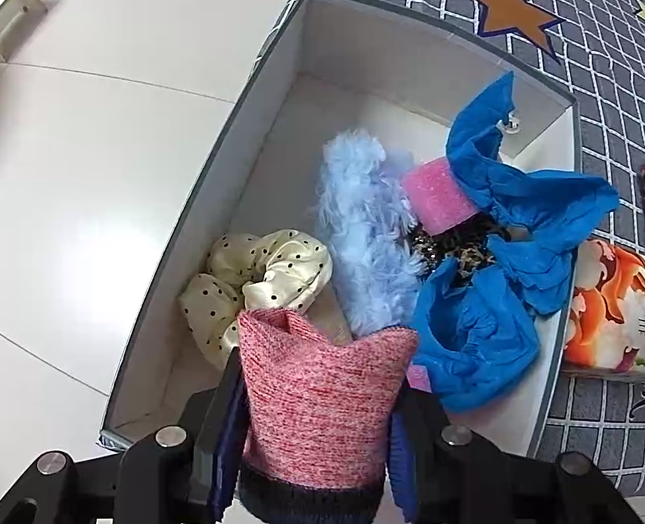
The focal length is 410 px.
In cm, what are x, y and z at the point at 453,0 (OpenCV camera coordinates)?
(14.4, -28.3, 36.1)

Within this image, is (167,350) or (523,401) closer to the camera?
(523,401)

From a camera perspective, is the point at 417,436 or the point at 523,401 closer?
the point at 417,436

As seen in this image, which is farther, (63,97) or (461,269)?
(63,97)

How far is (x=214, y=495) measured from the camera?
0.219 ft

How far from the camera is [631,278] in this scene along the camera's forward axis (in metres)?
0.229

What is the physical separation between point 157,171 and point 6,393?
0.653 metres

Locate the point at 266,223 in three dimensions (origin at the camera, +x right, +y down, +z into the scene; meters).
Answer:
(-0.038, -0.026, 0.275)

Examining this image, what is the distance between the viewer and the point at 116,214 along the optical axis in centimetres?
83.2

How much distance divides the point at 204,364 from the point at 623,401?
0.343 metres

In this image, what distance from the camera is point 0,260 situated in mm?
776

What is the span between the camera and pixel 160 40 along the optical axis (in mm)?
959

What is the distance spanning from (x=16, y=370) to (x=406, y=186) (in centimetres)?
94.3

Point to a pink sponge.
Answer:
(438, 196)

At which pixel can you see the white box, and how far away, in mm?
(216,176), 198 mm

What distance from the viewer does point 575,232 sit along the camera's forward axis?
0.186m

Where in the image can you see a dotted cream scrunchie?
(256, 282)

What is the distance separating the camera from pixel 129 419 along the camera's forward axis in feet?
0.569

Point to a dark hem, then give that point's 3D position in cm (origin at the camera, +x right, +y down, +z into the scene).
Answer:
(313, 505), at (-0.2, 5.4, 7.9)

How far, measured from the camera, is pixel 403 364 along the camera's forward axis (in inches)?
3.64

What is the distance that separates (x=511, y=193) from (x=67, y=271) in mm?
896
